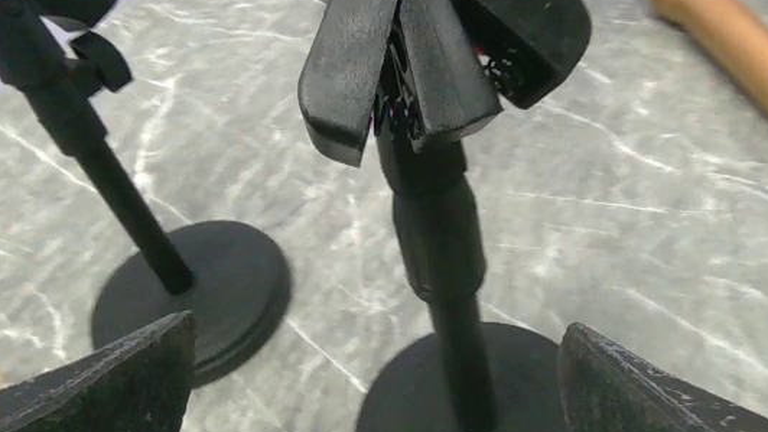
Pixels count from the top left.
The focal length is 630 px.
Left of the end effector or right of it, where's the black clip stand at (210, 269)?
Left.

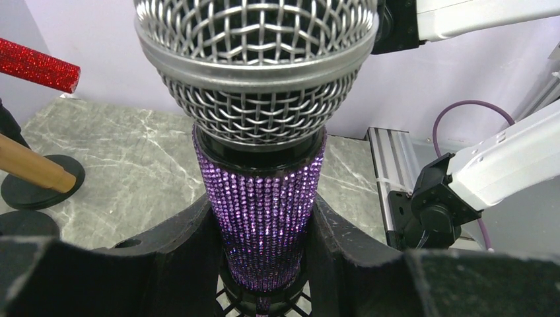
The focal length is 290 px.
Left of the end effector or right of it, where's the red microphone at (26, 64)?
Left.

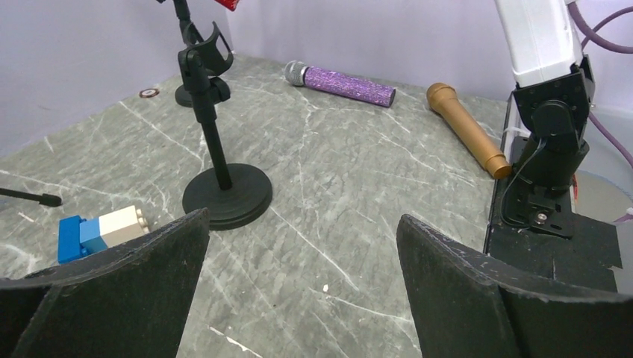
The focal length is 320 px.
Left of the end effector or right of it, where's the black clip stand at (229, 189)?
Left.

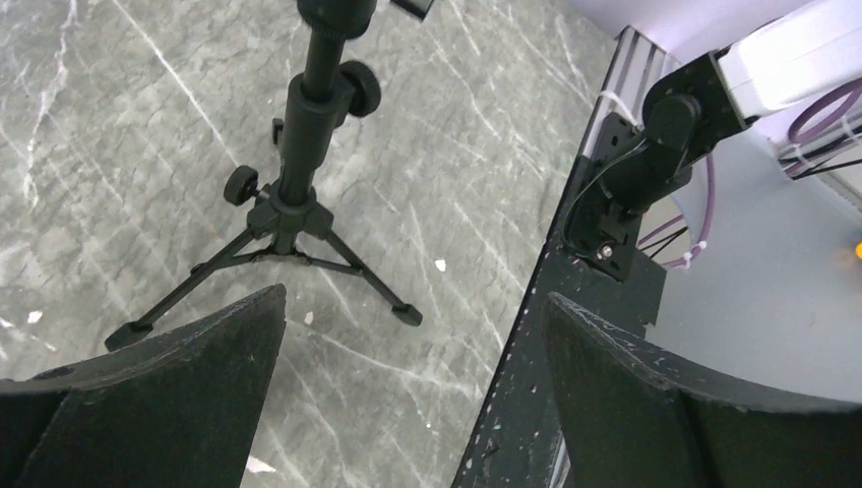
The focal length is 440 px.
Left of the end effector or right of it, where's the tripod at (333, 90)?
Left.

